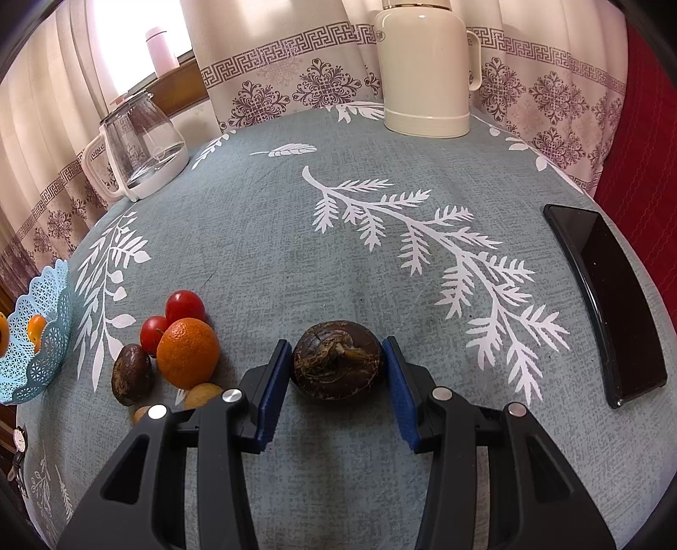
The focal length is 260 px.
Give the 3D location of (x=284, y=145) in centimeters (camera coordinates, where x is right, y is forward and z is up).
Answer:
(-7.2, 32.2, 18.4)

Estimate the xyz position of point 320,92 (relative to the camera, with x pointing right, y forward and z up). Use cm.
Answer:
(-3.4, 44.9, 39.7)

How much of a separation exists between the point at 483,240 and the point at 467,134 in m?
0.220

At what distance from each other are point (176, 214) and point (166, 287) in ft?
0.401

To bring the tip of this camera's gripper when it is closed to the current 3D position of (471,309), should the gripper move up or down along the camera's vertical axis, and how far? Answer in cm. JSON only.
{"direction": "up", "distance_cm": 2.0}

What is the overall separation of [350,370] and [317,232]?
0.116m

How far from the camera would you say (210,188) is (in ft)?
0.934

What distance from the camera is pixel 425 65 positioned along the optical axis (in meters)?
0.215

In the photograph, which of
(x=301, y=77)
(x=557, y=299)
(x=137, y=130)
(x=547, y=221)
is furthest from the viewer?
(x=301, y=77)

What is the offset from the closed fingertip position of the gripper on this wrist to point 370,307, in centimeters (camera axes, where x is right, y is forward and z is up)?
(1.7, 1.2, 2.1)

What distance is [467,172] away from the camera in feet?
0.697

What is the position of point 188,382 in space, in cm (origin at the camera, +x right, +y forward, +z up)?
(-7.5, 10.9, -5.2)

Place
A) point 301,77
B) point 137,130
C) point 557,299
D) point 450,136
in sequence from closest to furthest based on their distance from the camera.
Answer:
1. point 557,299
2. point 450,136
3. point 137,130
4. point 301,77

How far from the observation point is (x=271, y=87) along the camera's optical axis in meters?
0.438

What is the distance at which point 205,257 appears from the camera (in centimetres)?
20.0

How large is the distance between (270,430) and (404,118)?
1.139 ft

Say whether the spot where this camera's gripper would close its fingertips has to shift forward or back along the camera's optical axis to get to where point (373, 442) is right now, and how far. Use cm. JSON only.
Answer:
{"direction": "back", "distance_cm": 3.3}

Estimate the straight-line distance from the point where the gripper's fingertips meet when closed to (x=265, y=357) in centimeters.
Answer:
4.0

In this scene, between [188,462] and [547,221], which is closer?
[188,462]

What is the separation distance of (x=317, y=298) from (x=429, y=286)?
6.5 centimetres

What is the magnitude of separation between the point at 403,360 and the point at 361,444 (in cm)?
4.2

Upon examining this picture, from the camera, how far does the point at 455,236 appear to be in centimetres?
16.1

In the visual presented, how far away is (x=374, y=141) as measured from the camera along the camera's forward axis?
284 millimetres

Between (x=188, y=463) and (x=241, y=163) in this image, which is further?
(x=241, y=163)

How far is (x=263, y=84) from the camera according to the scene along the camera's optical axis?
0.430 m

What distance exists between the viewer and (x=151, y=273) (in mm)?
205

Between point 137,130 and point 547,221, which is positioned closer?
point 547,221
